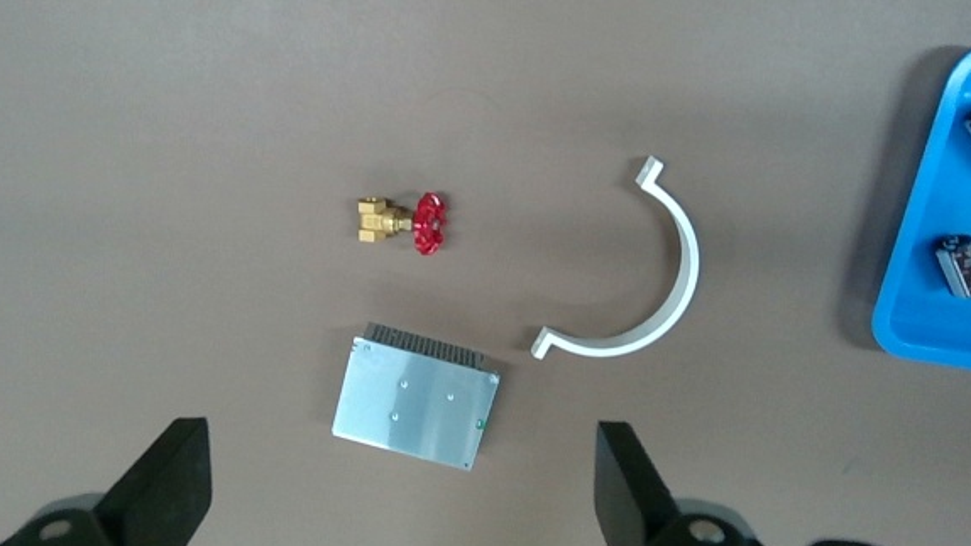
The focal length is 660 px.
Moving straight along its axis, the tool tip reaches the level of the grey metal box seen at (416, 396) after 39.6 centimeters.
